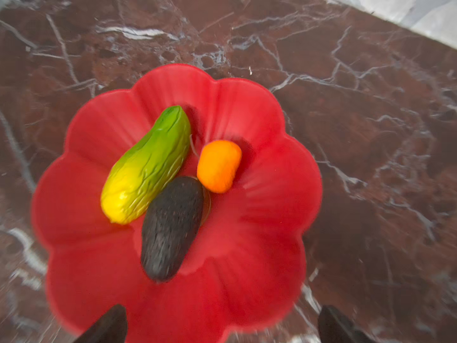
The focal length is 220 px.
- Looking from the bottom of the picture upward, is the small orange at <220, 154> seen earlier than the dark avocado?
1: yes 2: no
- 2
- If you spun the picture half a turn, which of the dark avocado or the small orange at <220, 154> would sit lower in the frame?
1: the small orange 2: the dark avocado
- 1
